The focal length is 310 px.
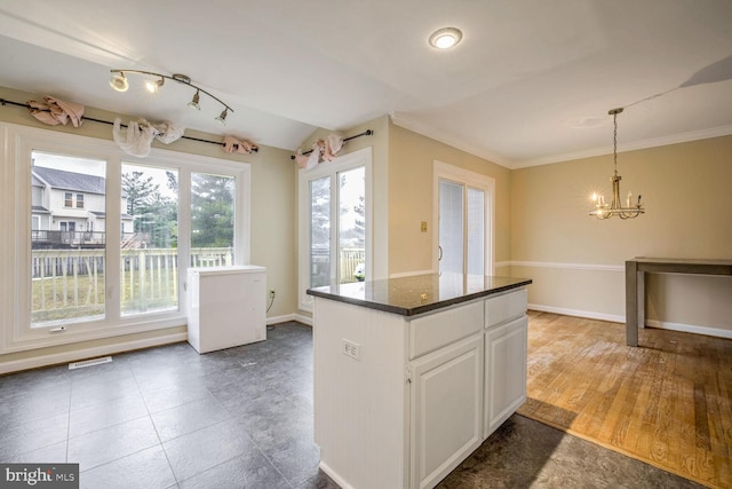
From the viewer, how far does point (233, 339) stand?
3650mm

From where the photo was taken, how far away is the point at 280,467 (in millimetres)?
1697

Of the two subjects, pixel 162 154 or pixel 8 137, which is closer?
pixel 8 137

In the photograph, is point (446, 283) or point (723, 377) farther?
point (723, 377)

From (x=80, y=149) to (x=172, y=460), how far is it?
10.4 ft

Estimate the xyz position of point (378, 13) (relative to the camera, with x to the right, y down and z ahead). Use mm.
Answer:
(72, -1386, 1886)

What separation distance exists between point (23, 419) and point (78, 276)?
1.54 m

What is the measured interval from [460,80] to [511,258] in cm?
386

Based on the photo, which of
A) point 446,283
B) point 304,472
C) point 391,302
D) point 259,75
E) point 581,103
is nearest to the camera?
point 391,302

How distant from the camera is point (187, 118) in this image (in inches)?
144

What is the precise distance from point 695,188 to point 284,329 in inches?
224

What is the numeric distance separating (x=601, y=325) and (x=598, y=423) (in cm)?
292

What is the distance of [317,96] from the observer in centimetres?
302

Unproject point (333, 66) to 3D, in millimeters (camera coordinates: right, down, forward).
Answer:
(-260, -1413, 2506)

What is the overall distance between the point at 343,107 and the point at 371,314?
99.2 inches

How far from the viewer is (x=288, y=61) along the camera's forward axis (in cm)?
243

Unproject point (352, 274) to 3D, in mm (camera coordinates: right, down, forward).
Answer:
(-175, 396, 4184)

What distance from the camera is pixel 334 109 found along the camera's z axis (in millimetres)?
3303

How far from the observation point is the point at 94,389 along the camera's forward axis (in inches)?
101

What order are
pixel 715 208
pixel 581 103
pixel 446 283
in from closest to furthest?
pixel 446 283 < pixel 581 103 < pixel 715 208

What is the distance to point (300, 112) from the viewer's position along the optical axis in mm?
3389

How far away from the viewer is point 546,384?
2689 mm
